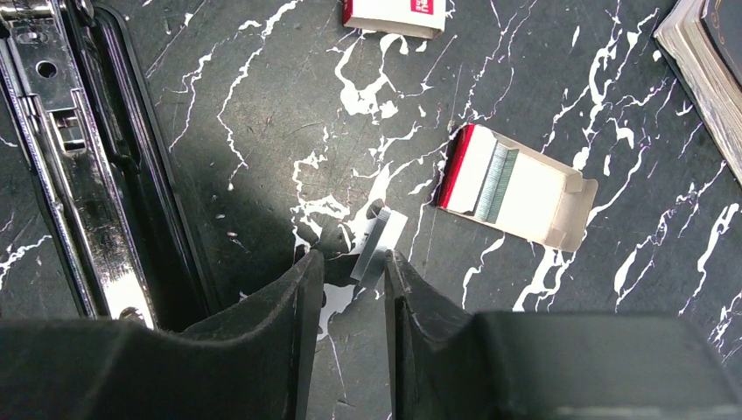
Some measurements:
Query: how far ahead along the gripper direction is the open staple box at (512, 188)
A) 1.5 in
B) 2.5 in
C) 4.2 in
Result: A)
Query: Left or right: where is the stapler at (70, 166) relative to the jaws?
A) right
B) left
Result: B)
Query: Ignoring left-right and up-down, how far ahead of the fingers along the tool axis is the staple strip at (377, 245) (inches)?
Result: 0.3 in
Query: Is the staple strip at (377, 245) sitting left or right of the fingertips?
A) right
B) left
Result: A)
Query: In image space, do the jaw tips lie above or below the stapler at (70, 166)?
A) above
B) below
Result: B)
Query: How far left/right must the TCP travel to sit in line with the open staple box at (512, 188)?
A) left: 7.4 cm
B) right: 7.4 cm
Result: B)
